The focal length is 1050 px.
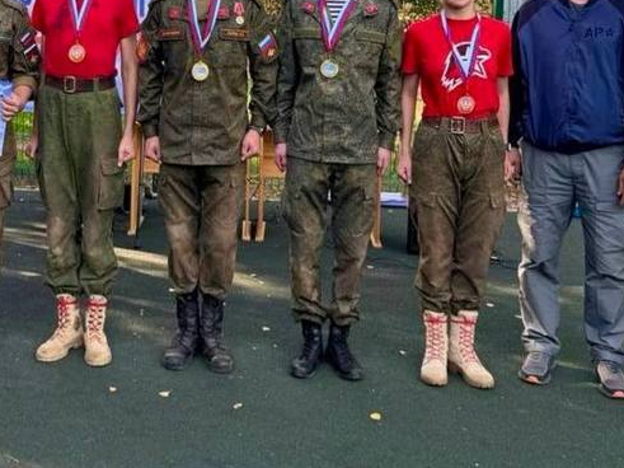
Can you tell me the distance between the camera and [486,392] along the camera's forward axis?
443cm

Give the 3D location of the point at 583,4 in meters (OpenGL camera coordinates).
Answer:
(1.08, 0.92, -4.26)

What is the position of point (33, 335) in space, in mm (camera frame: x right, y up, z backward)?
(-1298, -474, -4844)

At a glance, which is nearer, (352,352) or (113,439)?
(113,439)

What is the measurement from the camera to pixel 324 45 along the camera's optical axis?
14.0 feet

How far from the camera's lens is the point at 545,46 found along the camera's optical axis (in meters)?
4.27

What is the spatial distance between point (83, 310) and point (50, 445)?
1612 mm

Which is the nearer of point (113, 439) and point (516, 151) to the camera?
point (113, 439)

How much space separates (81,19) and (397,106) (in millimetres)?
1369

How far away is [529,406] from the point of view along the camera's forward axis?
430 centimetres

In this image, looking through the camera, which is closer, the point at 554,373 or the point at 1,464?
the point at 1,464

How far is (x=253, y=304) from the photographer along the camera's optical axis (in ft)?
18.0

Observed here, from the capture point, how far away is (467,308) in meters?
4.56

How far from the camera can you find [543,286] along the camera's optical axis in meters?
4.57

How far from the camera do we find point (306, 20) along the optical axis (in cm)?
428

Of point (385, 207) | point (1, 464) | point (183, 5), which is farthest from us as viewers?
point (385, 207)

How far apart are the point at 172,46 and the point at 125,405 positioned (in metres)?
1.49

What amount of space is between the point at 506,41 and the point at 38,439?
7.79 feet

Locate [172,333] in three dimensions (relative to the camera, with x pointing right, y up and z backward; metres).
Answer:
(-0.66, -0.47, -4.98)

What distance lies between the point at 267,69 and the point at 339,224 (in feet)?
2.36

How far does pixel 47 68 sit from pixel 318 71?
1153mm

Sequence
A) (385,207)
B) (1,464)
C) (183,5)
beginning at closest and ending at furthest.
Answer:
1. (1,464)
2. (183,5)
3. (385,207)

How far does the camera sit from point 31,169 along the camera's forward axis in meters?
8.79
